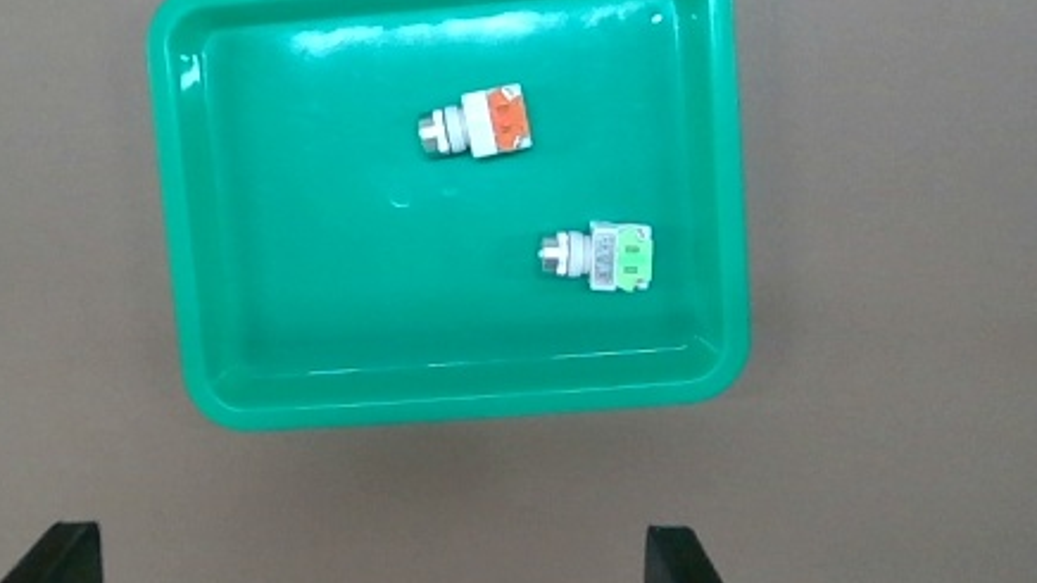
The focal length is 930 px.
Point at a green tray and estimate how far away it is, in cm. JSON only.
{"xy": [362, 281], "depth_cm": 57.4}
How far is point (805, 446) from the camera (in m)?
0.571
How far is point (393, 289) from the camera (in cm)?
57.3
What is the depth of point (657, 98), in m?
0.547
